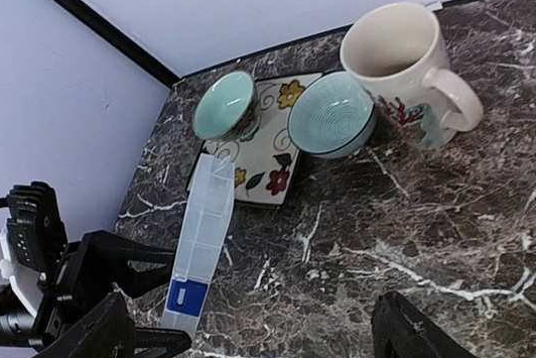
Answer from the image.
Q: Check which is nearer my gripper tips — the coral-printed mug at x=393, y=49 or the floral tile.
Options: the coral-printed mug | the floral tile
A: the coral-printed mug
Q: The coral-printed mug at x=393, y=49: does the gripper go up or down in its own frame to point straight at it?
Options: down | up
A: up
